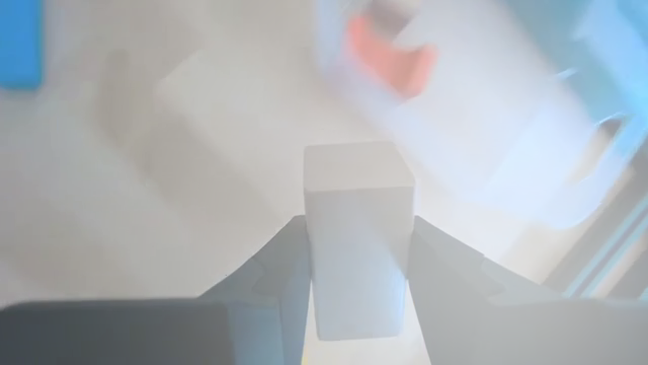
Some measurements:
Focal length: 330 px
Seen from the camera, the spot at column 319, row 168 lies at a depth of 4 in.
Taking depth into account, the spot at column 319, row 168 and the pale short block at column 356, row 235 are 1 in apart.
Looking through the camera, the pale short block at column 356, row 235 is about 4 in away.
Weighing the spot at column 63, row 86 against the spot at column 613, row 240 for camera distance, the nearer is the spot at column 63, row 86.
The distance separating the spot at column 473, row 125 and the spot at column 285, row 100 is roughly 6 in.
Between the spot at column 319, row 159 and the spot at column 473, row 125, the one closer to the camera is the spot at column 319, row 159.
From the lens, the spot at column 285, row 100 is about 9 in away.
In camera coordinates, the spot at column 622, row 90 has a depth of 10 in.
